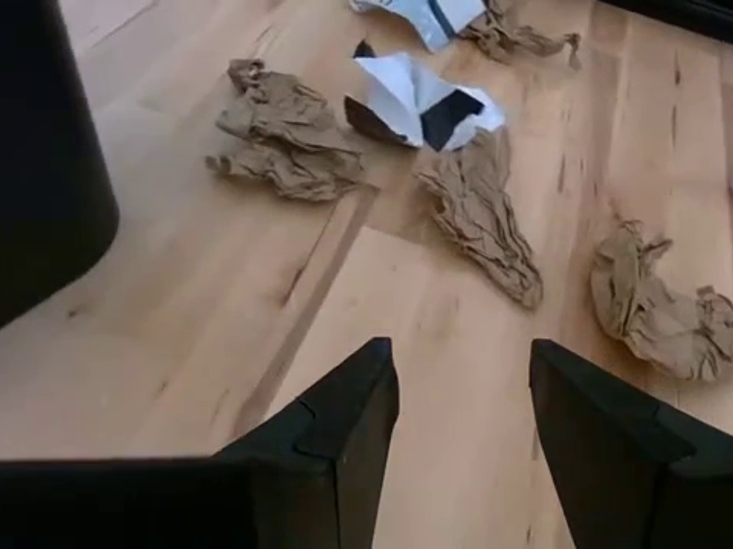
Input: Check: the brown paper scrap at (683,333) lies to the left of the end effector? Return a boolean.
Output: false
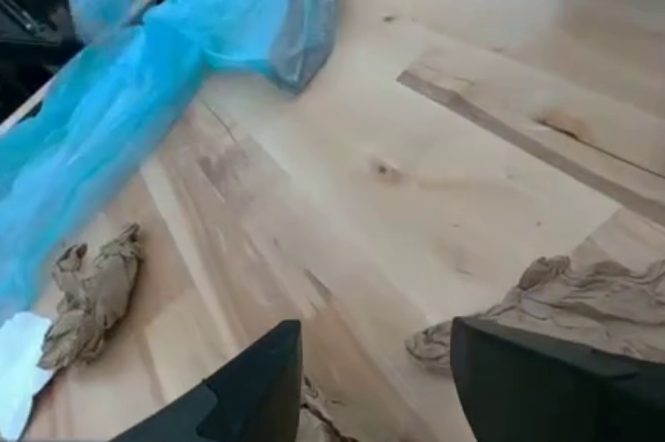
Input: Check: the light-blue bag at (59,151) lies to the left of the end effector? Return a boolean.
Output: true
